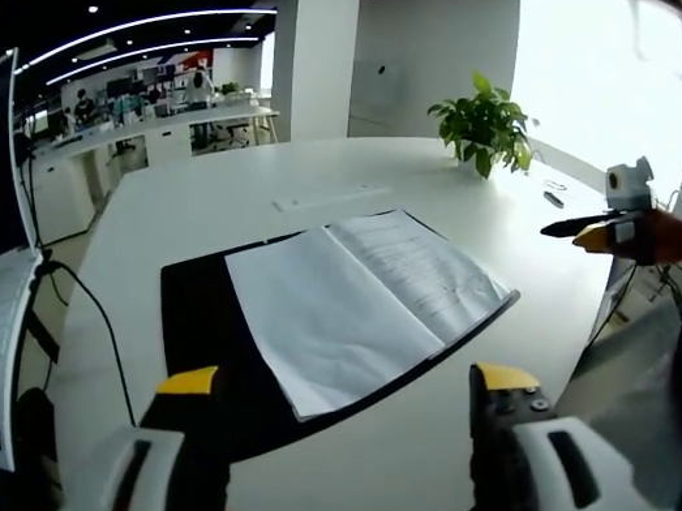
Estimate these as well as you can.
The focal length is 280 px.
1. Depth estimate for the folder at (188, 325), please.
approx. 29.8 centimeters
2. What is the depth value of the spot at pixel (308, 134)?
approx. 281.9 centimeters
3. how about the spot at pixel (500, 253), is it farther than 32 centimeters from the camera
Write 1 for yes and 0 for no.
1
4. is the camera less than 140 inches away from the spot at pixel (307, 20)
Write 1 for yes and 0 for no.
1
